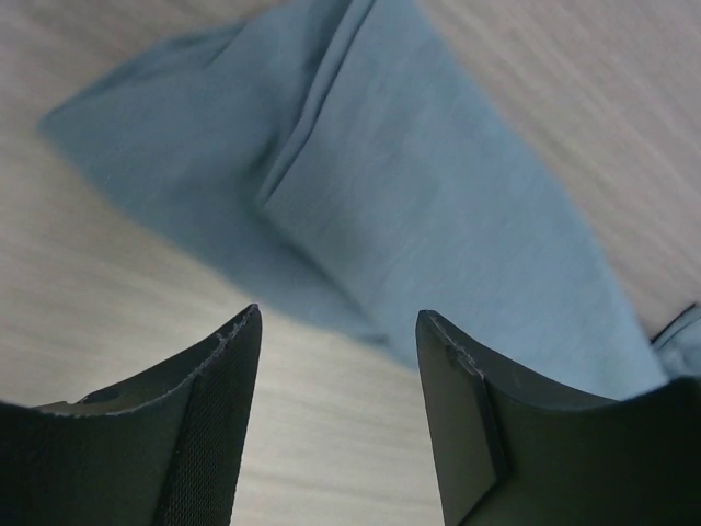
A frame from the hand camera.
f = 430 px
<question>How long would a straight line from pixel (564, 305) to pixel (263, 37) be (centimeters)? Round it. Format: JSON</question>
<answer>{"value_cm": 23}</answer>
<question>depth from camera for pixel (6, 235)
Measure in centimeters. Round it. Format: JSON</question>
<answer>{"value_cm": 15}</answer>
<question>Has pixel (564, 305) got more than 15 cm of space between it and the camera? Format: JSON</question>
<answer>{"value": true}</answer>
<question>Give me the depth of pixel (82, 82). Measure in centimeters. Round it. Format: JSON</question>
<answer>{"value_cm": 15}</answer>
<question>What's the distance from my viewpoint to pixel (43, 150) (centimeters)? Round it. Format: JSON</question>
<answer>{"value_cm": 15}</answer>
